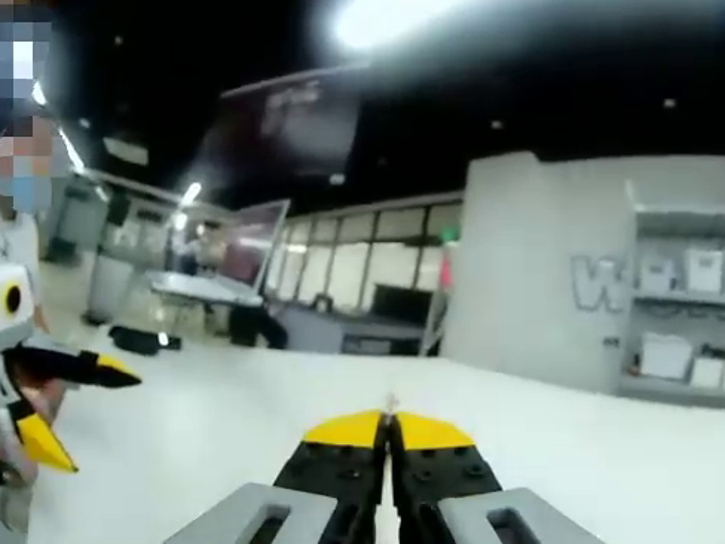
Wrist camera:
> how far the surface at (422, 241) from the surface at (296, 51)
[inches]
107.3 in
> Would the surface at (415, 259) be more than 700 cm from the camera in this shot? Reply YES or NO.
NO
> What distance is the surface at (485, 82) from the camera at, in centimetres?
215.5 cm
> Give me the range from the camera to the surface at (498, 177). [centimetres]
284.9 cm
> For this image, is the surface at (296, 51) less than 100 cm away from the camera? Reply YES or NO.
NO
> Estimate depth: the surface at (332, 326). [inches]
93.2 in
